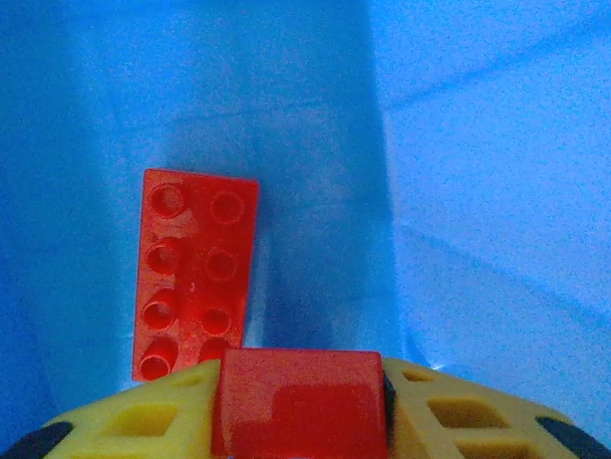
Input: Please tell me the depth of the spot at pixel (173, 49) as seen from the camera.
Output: 121 mm
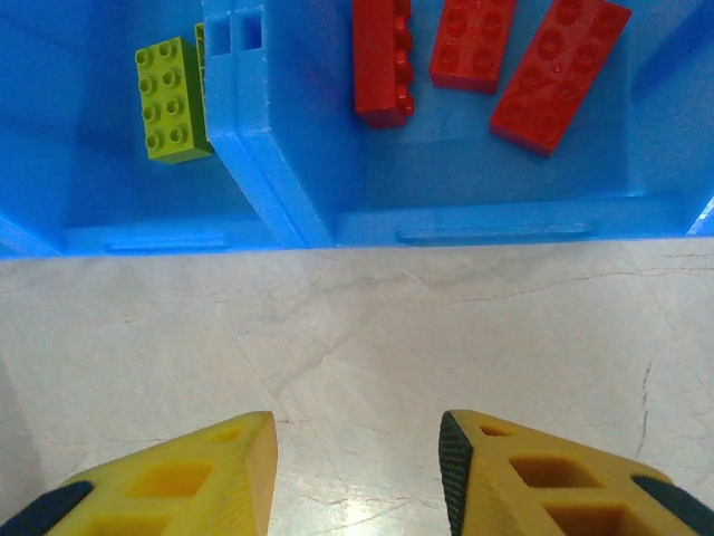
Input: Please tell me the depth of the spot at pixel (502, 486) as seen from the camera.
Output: 61 mm
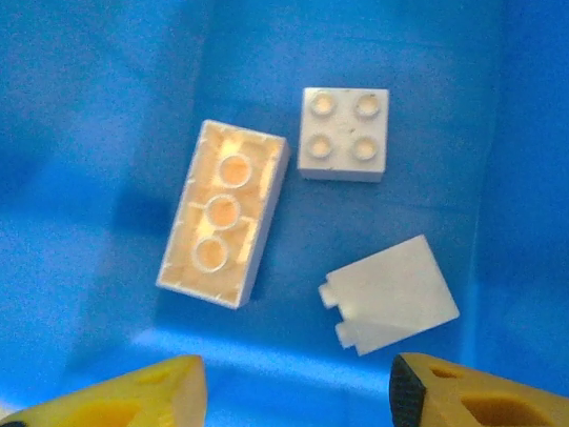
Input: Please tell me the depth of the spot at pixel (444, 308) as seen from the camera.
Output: 142 mm
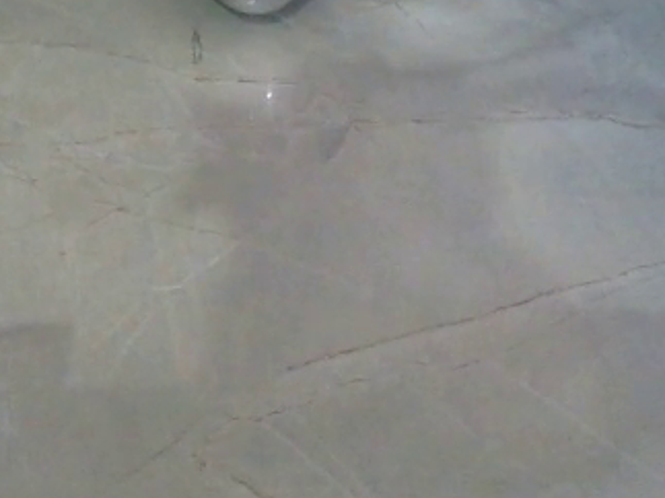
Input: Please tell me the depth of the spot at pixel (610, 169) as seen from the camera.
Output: 178 mm
